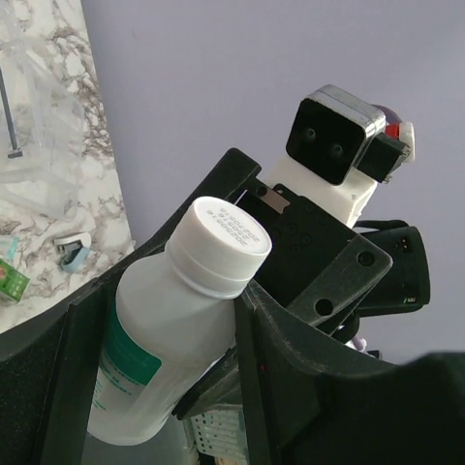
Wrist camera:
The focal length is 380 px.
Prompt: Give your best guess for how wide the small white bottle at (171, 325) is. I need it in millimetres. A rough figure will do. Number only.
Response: 40

